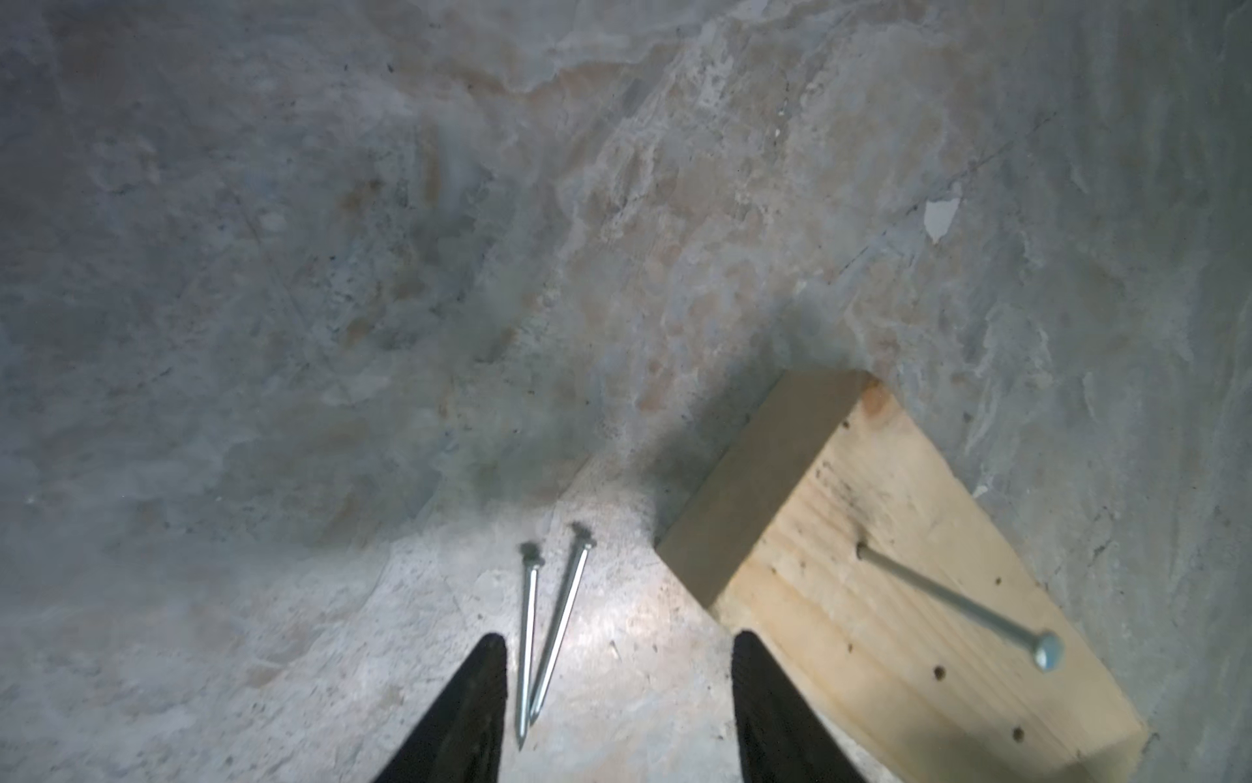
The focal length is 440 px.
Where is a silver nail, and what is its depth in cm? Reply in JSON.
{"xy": [584, 542], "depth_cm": 14.0}
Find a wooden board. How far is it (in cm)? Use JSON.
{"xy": [832, 474], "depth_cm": 12.3}
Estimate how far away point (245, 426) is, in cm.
11.6
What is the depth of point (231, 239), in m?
0.112
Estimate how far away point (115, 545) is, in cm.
10.9
